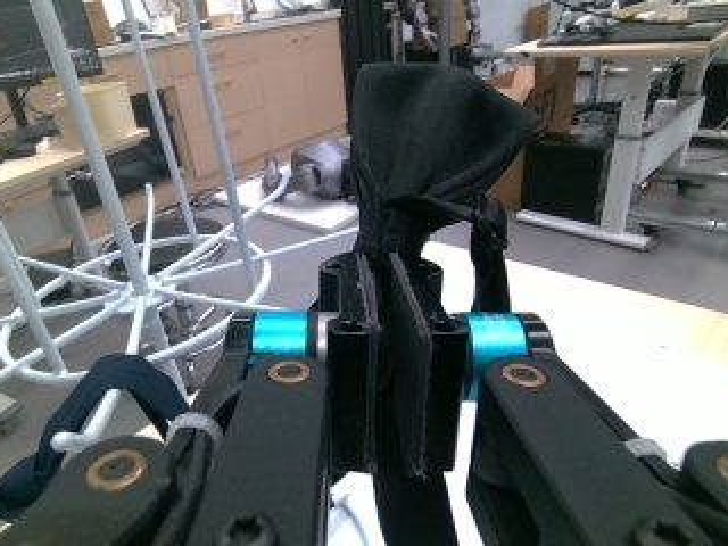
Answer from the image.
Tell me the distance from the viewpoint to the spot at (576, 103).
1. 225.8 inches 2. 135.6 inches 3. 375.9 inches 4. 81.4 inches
2.
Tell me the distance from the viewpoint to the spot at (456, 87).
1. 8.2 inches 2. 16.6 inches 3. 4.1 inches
3.
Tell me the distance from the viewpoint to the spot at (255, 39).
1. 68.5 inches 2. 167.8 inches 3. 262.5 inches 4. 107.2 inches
4.
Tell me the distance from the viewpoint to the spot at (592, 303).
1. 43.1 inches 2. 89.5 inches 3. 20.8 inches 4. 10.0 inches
3.
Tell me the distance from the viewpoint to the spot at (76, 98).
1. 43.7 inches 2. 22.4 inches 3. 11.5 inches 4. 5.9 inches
4.
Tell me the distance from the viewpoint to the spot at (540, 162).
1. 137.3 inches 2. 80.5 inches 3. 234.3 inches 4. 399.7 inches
2.
